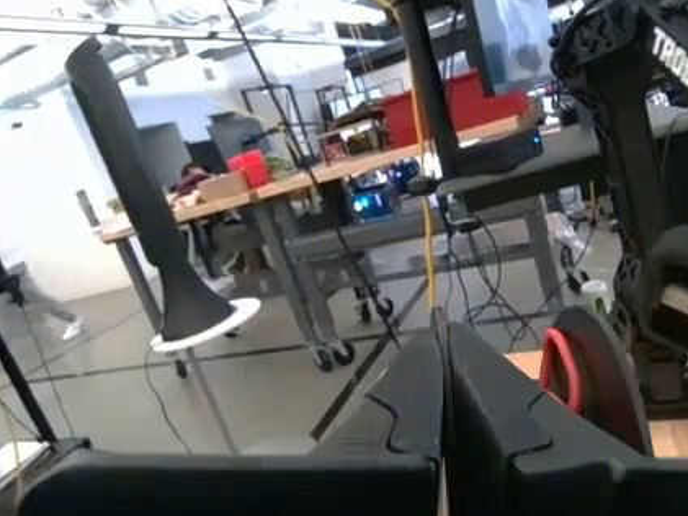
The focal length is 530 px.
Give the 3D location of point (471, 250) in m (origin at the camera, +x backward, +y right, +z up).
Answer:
(-2.175, 0.535, 0.030)

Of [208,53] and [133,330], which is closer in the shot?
[133,330]

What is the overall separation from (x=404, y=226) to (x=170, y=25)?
3.602m

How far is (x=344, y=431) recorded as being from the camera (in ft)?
0.207

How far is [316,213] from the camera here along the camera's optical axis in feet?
9.234

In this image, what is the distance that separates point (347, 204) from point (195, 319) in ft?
4.212

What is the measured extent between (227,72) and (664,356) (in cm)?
541.0

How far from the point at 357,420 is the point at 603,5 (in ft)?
1.448

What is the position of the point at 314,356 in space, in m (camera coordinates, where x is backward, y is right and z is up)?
(-2.799, -0.147, -0.518)

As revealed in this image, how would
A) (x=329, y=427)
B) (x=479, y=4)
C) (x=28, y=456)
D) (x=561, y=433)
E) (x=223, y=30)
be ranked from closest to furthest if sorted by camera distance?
(x=561, y=433), (x=479, y=4), (x=329, y=427), (x=28, y=456), (x=223, y=30)

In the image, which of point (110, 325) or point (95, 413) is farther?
point (110, 325)

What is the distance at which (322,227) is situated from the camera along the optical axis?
276.8cm

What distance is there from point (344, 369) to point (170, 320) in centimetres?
106.8

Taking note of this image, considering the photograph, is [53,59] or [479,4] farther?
[53,59]

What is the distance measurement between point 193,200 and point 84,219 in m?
3.281

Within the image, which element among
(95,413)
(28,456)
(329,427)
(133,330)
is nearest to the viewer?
(329,427)

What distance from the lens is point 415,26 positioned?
3.044 ft

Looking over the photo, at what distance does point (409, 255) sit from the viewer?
105.32 inches

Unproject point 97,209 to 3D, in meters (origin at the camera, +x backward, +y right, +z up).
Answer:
(-5.545, -2.455, 0.482)

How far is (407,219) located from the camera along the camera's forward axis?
234.2 cm

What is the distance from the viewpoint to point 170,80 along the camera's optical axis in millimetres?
5338

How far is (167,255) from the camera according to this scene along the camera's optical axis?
1.817m

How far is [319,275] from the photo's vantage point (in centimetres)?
276.6
